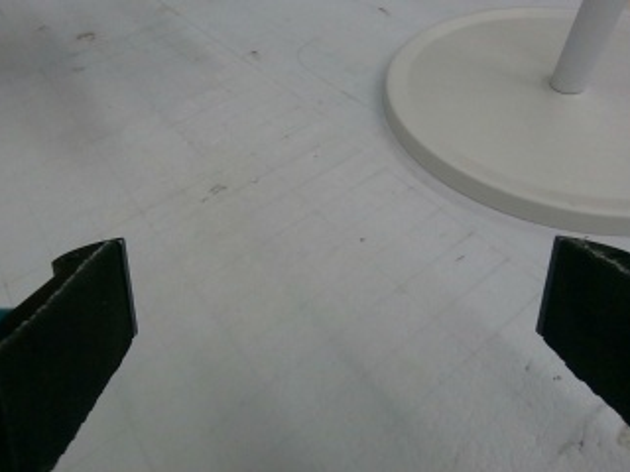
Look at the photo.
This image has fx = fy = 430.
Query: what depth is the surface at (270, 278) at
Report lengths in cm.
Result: Around 19.2 centimeters.
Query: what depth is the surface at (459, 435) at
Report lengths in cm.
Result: Around 14.9 centimeters.
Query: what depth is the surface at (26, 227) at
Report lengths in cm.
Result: Around 21.6 centimeters.
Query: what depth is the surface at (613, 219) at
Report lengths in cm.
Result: Around 19.6 centimeters.
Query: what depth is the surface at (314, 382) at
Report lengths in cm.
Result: Around 16.2 centimeters.
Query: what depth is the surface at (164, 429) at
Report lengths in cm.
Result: Around 15.2 centimeters.
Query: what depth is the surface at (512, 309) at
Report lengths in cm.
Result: Around 17.9 centimeters.
